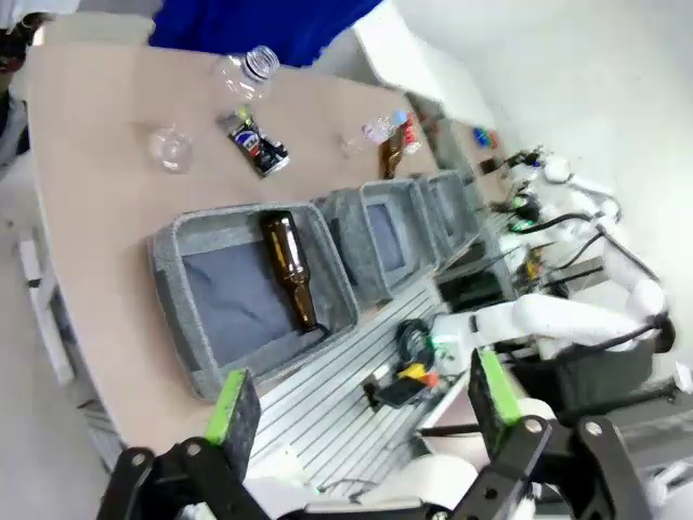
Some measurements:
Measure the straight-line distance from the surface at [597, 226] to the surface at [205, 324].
1.100 m
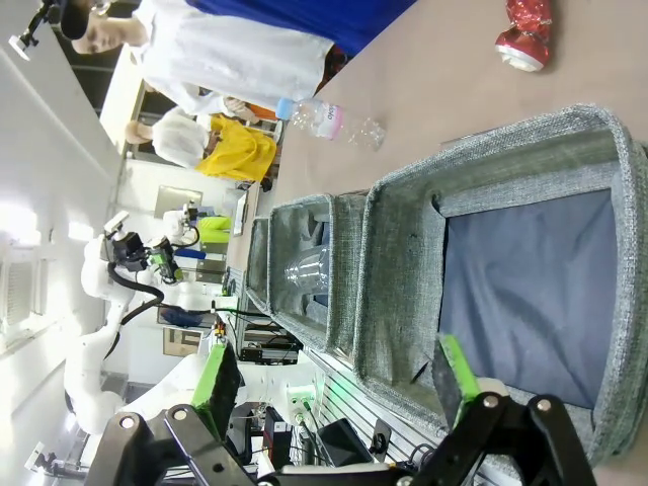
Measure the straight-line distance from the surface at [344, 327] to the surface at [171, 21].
1.118 m
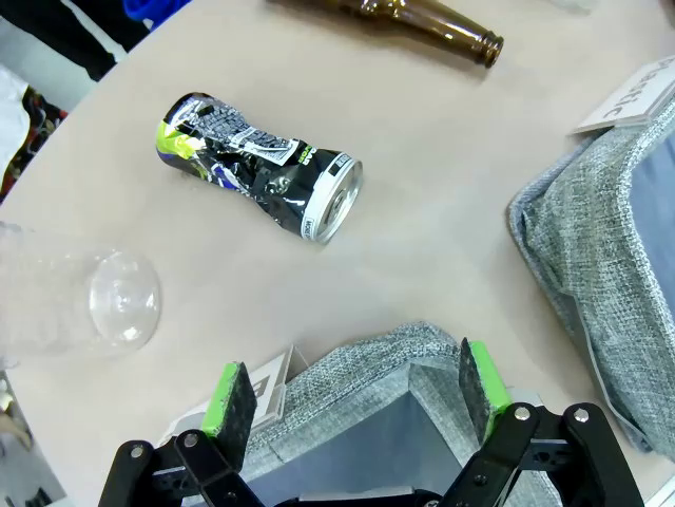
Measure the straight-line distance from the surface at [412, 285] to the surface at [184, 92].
0.235 m
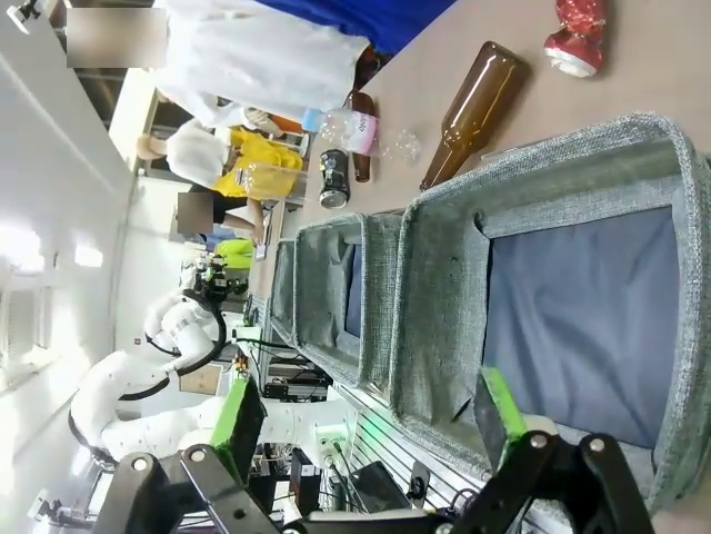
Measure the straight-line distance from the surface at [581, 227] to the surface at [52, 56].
3.397 m
